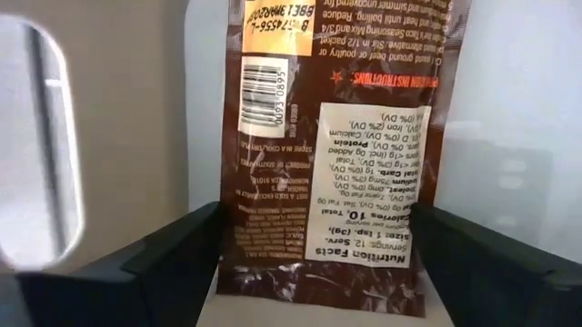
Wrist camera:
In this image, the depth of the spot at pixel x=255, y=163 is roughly 96 millimetres.
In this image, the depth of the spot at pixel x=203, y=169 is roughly 117 millimetres.
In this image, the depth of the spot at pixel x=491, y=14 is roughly 87 millimetres.
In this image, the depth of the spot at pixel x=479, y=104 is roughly 93 millimetres.
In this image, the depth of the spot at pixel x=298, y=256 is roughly 104 millimetres.
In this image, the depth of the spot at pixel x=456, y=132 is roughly 96 millimetres.
